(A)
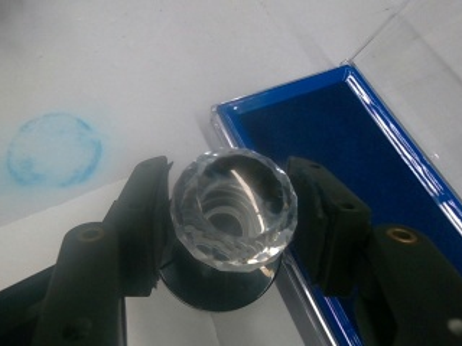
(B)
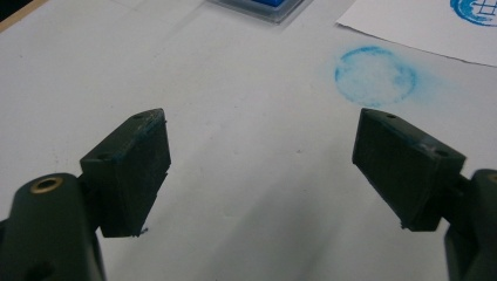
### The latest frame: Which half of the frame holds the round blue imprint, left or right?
Right

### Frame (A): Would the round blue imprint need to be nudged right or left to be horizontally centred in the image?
Right

